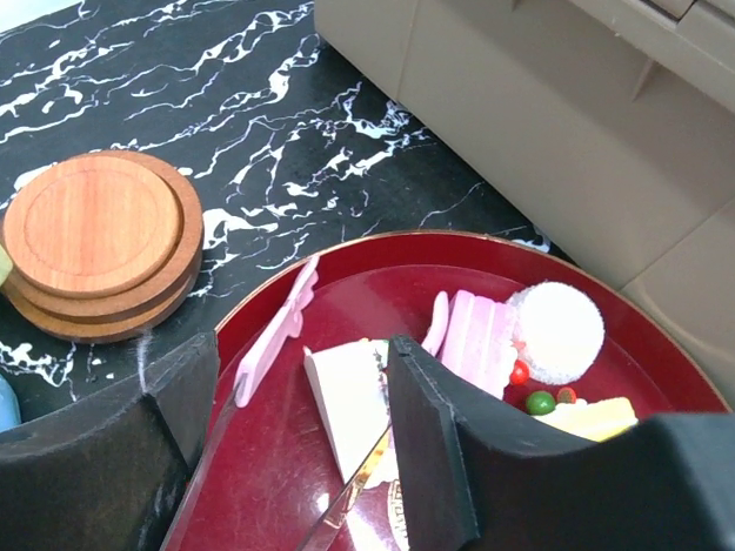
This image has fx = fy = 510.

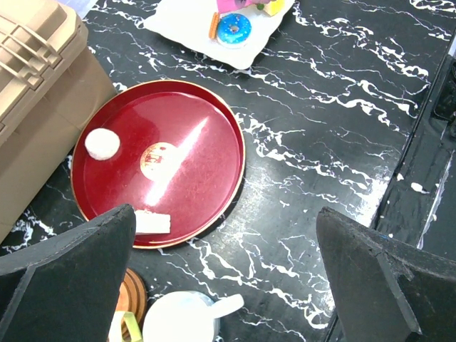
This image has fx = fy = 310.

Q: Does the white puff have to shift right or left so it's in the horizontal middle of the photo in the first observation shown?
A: left
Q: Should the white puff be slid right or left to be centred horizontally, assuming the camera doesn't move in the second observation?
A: right
